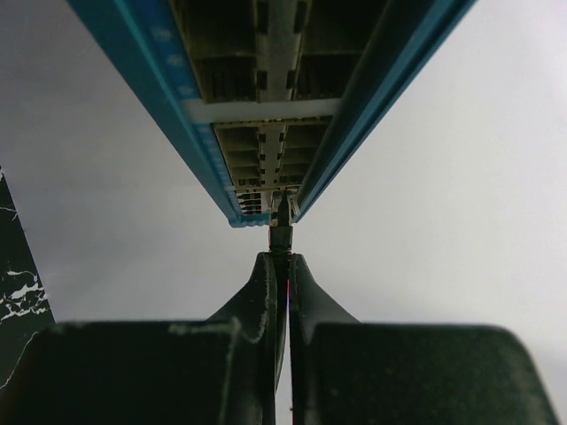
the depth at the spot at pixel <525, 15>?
35 cm

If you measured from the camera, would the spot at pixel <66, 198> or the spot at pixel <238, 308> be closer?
the spot at pixel <238, 308>

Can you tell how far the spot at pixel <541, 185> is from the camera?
40 cm

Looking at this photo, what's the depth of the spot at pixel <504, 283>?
43 cm

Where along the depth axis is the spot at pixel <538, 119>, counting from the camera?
38 cm

